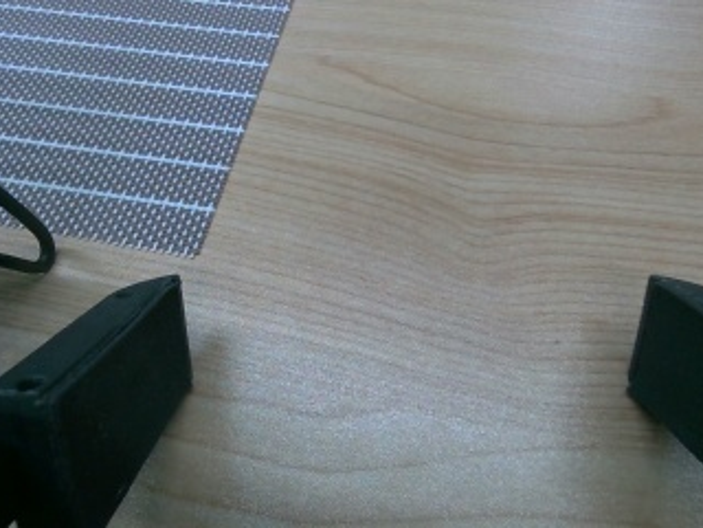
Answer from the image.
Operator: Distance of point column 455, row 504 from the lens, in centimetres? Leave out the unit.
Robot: 8.6
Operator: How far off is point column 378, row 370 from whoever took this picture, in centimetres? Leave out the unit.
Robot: 9.8
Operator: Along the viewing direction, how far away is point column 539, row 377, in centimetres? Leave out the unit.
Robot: 9.6
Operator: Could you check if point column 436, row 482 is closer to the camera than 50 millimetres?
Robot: No
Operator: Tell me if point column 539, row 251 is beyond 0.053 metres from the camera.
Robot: Yes
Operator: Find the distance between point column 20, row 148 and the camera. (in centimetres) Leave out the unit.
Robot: 12.8
